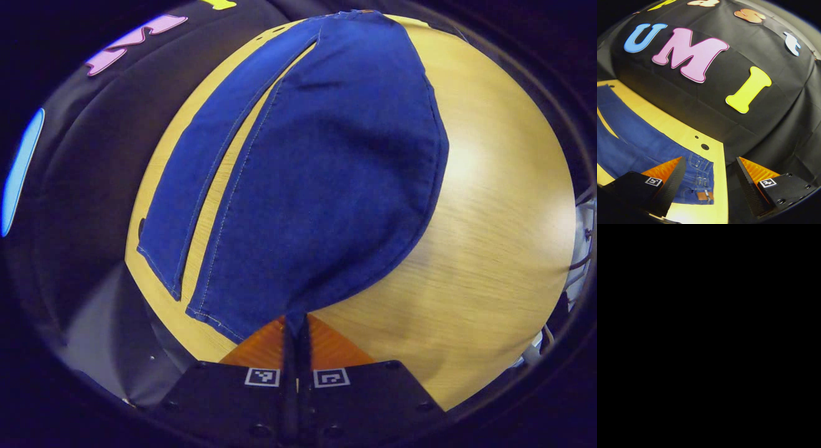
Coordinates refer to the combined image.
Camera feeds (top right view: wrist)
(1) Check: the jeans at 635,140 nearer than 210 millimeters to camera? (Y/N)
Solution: N
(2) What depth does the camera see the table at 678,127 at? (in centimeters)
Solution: 60.9 centimeters
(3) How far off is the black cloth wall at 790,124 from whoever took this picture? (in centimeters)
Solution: 55.5 centimeters
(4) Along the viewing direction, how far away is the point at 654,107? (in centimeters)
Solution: 64.9 centimeters
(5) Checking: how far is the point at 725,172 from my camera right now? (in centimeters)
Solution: 44.0 centimeters
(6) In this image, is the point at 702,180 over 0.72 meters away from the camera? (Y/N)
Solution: N
